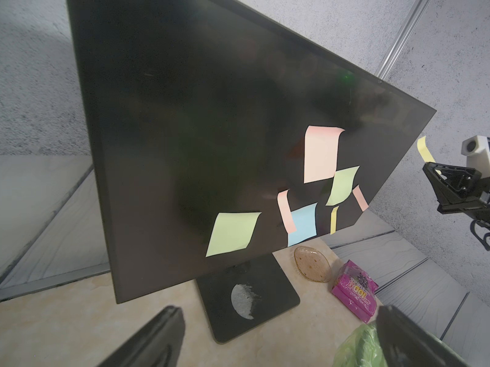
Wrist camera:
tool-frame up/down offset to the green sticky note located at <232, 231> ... Down by 11.5 centimeters
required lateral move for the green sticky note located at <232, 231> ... Left
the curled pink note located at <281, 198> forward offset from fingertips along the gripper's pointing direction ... 23.8 centimeters
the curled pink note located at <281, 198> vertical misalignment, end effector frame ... Down by 7.8 centimeters
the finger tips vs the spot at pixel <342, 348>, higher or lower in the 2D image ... Higher
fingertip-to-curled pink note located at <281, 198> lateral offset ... Right by 1.8 centimeters
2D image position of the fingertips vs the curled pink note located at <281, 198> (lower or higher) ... Lower
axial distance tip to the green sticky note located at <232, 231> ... 20.3 centimeters
